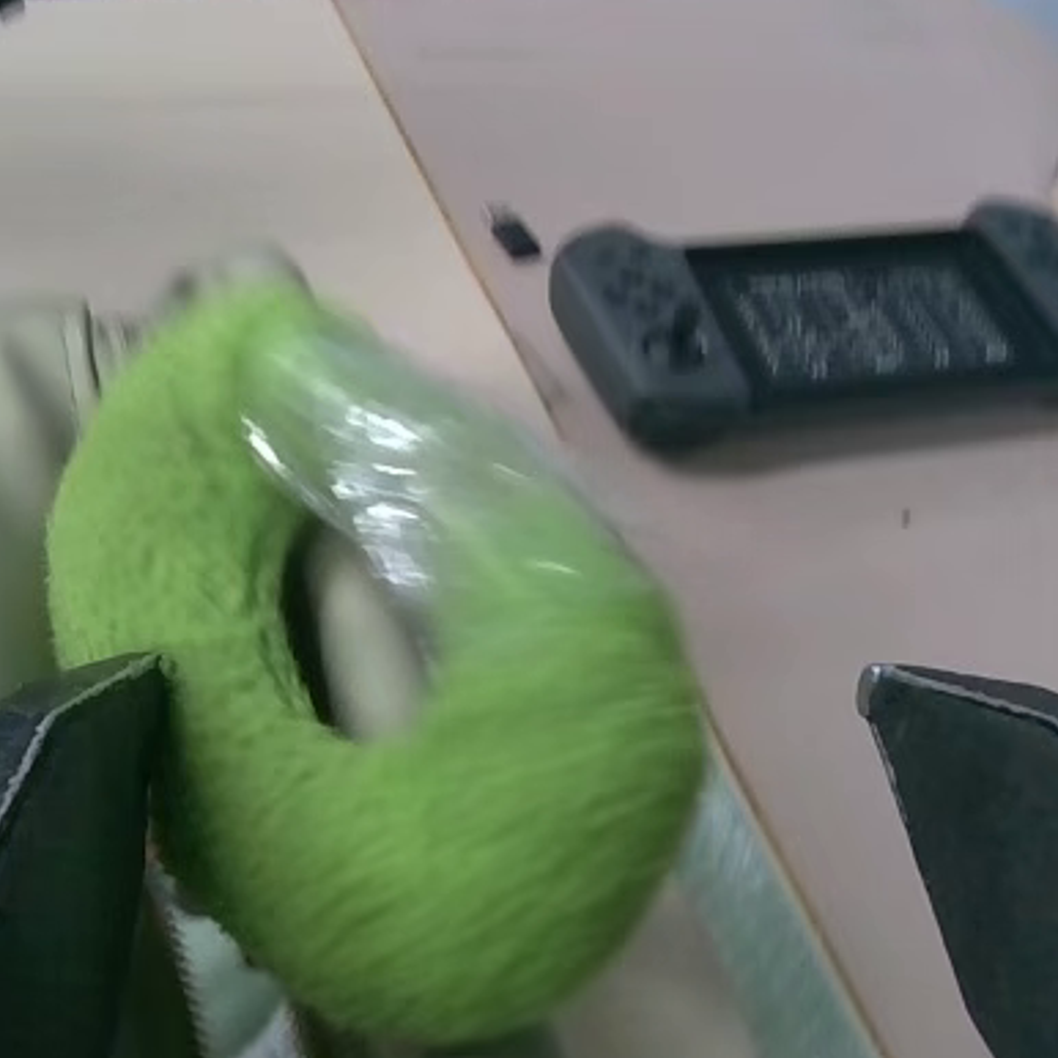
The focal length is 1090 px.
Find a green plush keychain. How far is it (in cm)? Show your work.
Location: (434, 875)
Endpoints: (166, 861), (551, 476)
Size in pixels = sqrt((551 - 166)**2 + (861 - 476)**2) = 544 px
True size ~ 4.9 cm
Depth = focal length * true size / size in pixels = 1090 * 4.9 / 544 = 9.8 cm
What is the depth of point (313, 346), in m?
0.114
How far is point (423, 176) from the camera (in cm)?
46.1
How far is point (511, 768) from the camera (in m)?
0.091
